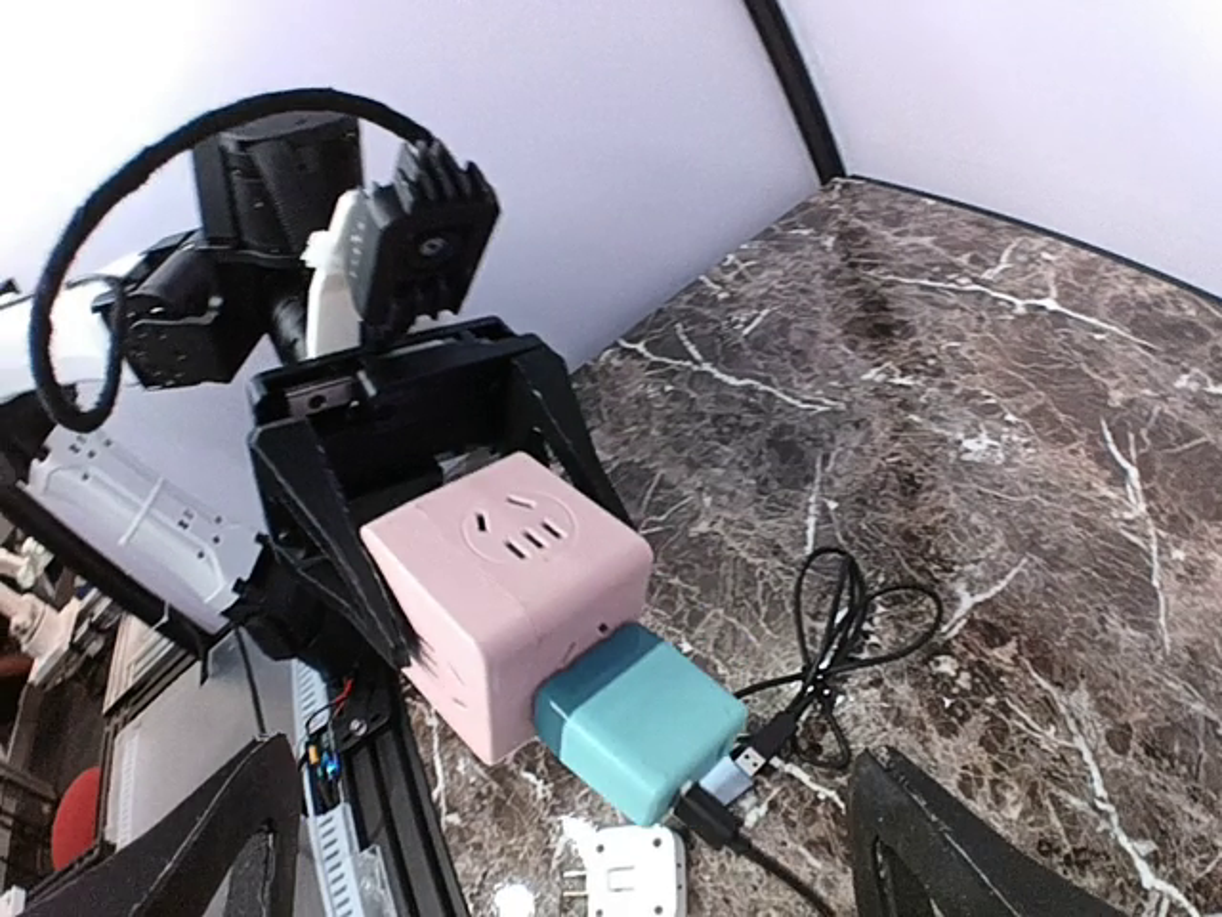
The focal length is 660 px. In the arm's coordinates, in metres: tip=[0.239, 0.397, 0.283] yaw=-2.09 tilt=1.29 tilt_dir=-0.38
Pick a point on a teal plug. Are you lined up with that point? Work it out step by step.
Teal plug: at (634, 717)
Going straight down, the gripper lands at: (846, 911)
Offset right in the picture ≈ -0.016 m
Offset up in the picture ≈ 0.038 m
Picture right, in the arm's axes = (cos(yaw), sin(yaw)) = (cos(-2.09), sin(-2.09)) = (-0.496, -0.868)
Picture up, in the arm's axes = (-sin(yaw), cos(yaw)) = (0.868, -0.496)
Move = offset right × picture right + offset up × picture up = -0.016 × (-0.496, -0.868) + 0.038 × (0.868, -0.496) = (0.041, -0.005) m
New position = tip + move = (0.239, 0.397) + (0.041, -0.005) = (0.280, 0.392) m
Distance to move = √(0.041² + (-0.005)²) = 0.041 m
Lined up (within 0.02 m)? 0.041 ≥ 0.02, so no
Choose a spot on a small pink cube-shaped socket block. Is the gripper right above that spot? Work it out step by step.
Small pink cube-shaped socket block: at (506, 568)
Going straight down, the gripper lands at: (846, 911)
Offset right in the picture ≈ -0.034 m
Offset up in the picture ≈ 0.068 m
Picture right, in the arm's axes = (cos(yaw), sin(yaw)) = (cos(-2.09), sin(-2.09)) = (-0.496, -0.868)
Picture up, in the arm's axes = (-sin(yaw), cos(yaw)) = (0.868, -0.496)
Move = offset right × picture right + offset up × picture up = -0.034 × (-0.496, -0.868) + 0.068 × (0.868, -0.496) = (0.076, -0.004) m
New position = tip + move = (0.239, 0.397) + (0.076, -0.004) = (0.315, 0.393) m
Distance to move = √(0.076² + (-0.004)²) = 0.076 m
Lined up (within 0.02 m)? 0.076 ≥ 0.02, so no
